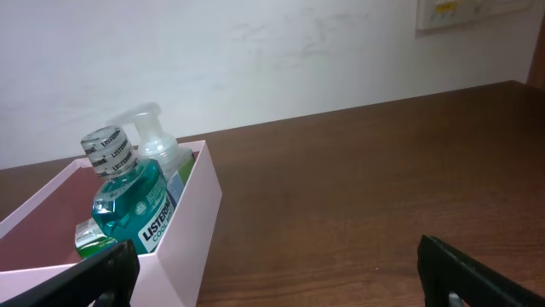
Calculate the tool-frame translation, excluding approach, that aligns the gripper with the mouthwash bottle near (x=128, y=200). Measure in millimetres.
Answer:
left by 113 millimetres / down by 54 millimetres
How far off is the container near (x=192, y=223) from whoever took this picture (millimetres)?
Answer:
291 millimetres
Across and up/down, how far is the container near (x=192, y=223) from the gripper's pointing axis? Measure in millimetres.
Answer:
left by 83 millimetres / down by 117 millimetres
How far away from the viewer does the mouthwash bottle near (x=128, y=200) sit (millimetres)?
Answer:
218 millimetres
